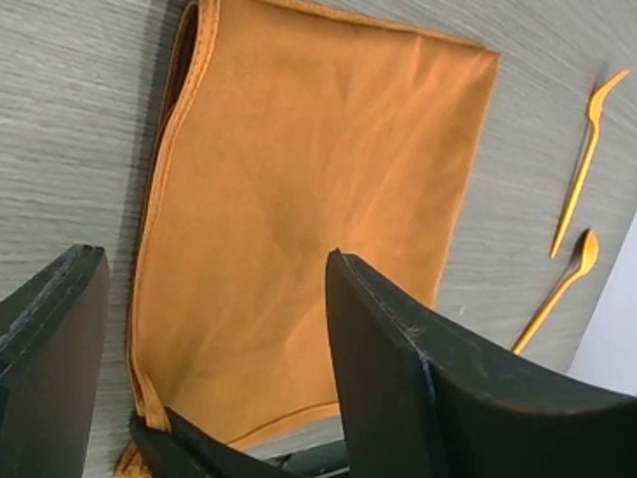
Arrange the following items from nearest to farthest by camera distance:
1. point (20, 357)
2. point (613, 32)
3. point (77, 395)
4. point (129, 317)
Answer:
point (20, 357)
point (77, 395)
point (129, 317)
point (613, 32)

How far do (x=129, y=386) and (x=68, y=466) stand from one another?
0.701 ft

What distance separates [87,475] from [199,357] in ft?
0.241

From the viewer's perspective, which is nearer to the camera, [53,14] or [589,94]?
[53,14]

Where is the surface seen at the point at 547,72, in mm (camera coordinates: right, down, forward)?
(165, -122, 511)

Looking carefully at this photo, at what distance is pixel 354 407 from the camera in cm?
11.3

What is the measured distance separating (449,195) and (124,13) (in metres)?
0.266

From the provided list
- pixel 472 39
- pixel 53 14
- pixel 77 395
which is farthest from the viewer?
pixel 472 39

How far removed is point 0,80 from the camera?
0.208 m

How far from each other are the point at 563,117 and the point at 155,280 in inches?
15.58

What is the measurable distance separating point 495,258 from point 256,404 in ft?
0.866

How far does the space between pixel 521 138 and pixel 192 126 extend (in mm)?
321

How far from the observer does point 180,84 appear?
260 millimetres

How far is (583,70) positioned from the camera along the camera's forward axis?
0.558m

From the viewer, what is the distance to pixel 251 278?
339mm

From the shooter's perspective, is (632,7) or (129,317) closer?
(129,317)

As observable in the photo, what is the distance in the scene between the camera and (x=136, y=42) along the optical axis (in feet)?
0.791

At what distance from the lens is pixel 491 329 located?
0.620 metres

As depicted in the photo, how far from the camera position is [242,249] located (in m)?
0.327

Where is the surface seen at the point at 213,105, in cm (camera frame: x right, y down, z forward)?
(-4.3, -5.5, 27.3)

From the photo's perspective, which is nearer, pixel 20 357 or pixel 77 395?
pixel 20 357

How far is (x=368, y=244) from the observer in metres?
0.414

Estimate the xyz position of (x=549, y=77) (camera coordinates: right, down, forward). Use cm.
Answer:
(16.8, -12.0, 51.7)
